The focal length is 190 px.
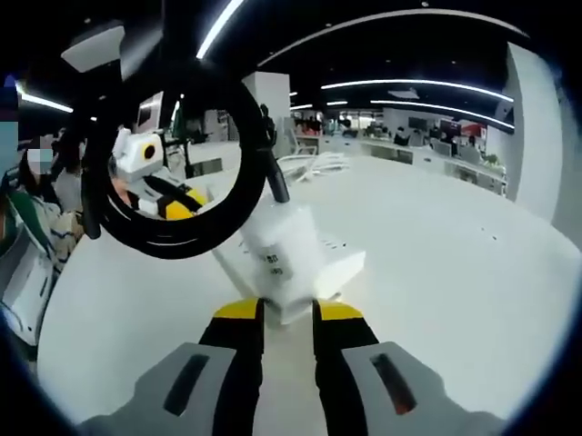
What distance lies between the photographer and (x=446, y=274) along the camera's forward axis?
0.494 ft

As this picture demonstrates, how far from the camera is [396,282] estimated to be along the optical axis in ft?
0.499

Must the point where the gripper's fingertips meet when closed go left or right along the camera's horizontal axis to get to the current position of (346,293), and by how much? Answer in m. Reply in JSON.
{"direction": "right", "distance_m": 0.037}

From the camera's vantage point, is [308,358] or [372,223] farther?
[372,223]

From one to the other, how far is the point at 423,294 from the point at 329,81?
5.461 m

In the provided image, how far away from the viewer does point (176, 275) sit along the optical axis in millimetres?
164

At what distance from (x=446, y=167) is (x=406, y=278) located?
7.475 ft

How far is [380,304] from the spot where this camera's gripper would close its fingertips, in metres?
0.065

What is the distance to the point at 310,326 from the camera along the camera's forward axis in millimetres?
122

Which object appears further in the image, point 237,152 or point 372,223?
point 237,152

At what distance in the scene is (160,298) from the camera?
13.3 centimetres

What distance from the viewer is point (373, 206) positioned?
32.2 centimetres

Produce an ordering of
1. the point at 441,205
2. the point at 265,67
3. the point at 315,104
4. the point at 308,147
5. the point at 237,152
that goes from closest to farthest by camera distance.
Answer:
the point at 441,205 < the point at 237,152 < the point at 308,147 < the point at 265,67 < the point at 315,104

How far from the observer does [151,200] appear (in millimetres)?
220

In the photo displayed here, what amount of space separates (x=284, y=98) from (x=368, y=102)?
222.4cm

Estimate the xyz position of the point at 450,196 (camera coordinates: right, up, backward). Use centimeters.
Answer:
(46.2, 6.4, -40.4)

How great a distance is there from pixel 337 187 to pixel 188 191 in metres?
0.308

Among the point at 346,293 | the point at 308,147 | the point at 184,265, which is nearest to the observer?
the point at 346,293

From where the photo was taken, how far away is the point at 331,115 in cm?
453.2

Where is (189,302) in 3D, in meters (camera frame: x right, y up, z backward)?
(-0.083, -0.070, -0.136)

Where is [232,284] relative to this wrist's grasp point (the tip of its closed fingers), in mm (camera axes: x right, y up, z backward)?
(-61, -3, -32)

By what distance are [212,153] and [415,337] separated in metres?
2.146

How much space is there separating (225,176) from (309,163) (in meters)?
0.250

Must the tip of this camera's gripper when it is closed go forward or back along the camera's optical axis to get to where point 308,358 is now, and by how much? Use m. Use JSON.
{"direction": "back", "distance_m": 0.030}

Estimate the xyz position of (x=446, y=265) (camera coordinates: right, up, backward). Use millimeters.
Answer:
(182, -54, -163)

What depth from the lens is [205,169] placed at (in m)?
1.871

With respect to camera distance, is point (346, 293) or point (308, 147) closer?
point (346, 293)
